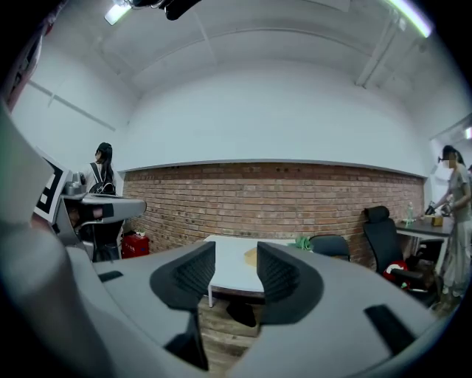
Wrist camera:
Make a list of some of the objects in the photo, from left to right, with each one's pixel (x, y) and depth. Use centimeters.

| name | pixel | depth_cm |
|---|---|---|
| cardboard box | [250, 257] | 52.5 |
| green cloth | [302, 243] | 59.3 |

